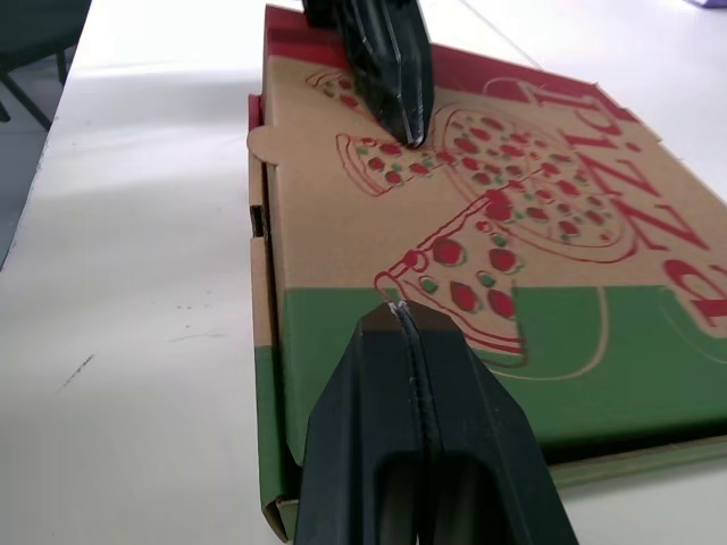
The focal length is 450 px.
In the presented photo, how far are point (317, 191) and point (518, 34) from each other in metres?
0.42

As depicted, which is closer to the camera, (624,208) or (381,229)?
(381,229)

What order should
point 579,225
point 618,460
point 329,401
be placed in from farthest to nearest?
point 579,225, point 618,460, point 329,401

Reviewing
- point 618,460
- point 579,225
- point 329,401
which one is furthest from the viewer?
point 579,225

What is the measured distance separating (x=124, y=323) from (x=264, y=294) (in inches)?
3.64

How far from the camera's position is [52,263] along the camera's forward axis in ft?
0.68

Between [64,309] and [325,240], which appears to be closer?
[325,240]

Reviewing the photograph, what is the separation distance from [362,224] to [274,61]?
0.10 metres

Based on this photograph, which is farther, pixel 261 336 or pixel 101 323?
pixel 101 323

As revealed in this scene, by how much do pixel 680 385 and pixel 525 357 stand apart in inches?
1.88

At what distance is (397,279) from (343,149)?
0.198 ft

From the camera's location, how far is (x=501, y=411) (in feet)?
0.21

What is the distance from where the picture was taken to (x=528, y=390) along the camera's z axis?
0.370ft

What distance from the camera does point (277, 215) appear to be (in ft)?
0.44

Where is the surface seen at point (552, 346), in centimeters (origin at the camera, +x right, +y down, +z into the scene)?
(5.3, 2.0, 12.4)

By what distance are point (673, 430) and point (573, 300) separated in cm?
4.4

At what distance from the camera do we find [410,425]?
6.0 centimetres

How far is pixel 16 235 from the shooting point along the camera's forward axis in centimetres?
22.0

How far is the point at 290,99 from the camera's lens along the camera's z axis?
173mm

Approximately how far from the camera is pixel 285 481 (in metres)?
0.09

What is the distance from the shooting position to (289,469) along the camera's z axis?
9.4cm

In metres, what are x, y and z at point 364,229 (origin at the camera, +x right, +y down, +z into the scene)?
(0.000, -0.013, 0.134)

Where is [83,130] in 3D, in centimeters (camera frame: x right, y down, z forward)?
(-18.2, -9.3, 28.3)
